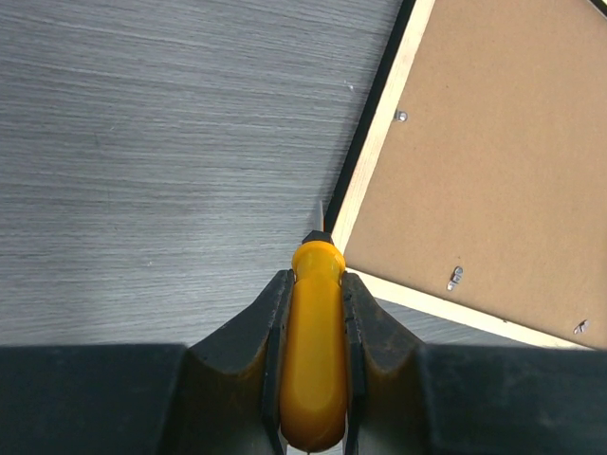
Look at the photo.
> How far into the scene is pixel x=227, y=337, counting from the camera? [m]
Roughly 0.085 meters from the viewpoint.
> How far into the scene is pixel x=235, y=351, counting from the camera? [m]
Roughly 0.078 meters from the viewpoint.
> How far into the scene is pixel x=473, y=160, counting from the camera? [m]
Roughly 0.343 meters from the viewpoint.
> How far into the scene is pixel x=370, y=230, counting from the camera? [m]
Roughly 0.317 meters from the viewpoint.
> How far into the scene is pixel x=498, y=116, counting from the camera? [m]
Roughly 0.347 meters from the viewpoint.
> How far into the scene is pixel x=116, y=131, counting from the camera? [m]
Roughly 0.248 meters from the viewpoint.
